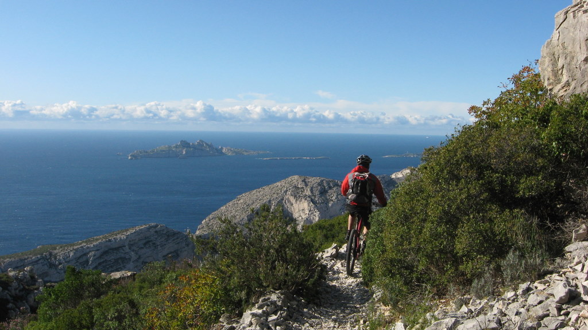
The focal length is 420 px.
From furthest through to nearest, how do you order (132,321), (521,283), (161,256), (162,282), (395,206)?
(161,256) > (162,282) > (132,321) > (395,206) > (521,283)

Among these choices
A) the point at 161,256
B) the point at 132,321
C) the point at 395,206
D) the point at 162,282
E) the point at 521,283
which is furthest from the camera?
the point at 161,256

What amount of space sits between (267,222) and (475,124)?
530cm

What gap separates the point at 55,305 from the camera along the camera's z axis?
16.8 meters

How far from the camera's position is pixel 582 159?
668cm

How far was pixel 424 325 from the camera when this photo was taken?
16.0 feet

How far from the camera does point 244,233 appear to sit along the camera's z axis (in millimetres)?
8359

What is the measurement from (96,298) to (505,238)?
657 inches

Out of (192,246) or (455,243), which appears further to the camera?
(192,246)

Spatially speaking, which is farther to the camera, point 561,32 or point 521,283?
point 561,32

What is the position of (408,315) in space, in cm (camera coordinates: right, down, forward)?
(149, 196, 541)

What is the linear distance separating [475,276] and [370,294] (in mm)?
2467

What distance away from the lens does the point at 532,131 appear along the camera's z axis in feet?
23.4

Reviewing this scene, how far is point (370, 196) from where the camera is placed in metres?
8.17

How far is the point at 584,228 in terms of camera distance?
18.1ft

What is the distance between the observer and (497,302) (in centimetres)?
477

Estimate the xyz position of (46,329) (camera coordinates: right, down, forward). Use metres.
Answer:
(-6.86, 4.57, 11.53)

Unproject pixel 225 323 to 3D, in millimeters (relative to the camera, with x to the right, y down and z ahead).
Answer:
(-1119, 2612, 6855)

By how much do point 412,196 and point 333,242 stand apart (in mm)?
8185

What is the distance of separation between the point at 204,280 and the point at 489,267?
473 centimetres

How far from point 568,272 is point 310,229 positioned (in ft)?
46.2

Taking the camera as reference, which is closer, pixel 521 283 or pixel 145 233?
pixel 521 283

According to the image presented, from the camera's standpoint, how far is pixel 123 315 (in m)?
9.87
